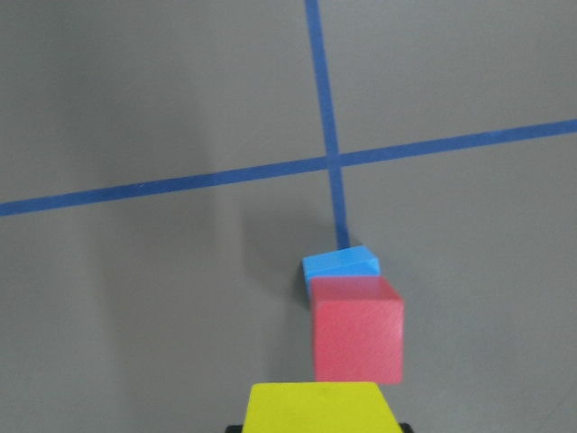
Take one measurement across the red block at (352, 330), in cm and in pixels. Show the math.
Actual span ≈ 5.2 cm
Opposite edges: (313, 330), (403, 330)
Span in the image = 403 - 313 = 90 px
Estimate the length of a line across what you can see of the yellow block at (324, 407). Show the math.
Actual span ≈ 4.8 cm
Opposite edges: (247, 407), (389, 407)
Span in the image = 389 - 247 = 142 px
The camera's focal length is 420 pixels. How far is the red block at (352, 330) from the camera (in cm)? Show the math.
Distance = focal length × actual span / span in the image = 420 × 5.2 / 90 = 24.3 cm
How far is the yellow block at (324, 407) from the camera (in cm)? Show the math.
Distance = focal length × actual span / span in the image = 420 × 4.8 / 142 = 14.2 cm
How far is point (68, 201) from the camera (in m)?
0.320
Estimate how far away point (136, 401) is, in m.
0.342
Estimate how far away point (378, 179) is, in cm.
32.4
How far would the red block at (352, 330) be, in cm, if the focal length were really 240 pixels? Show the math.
Distance = focal length × actual span / span in the image = 240 × 5.2 / 90 = 13.9 cm
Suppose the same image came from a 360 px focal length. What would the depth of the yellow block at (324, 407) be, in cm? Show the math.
Distance = focal length × actual span / span in the image = 360 × 4.8 / 142 = 12.2 cm
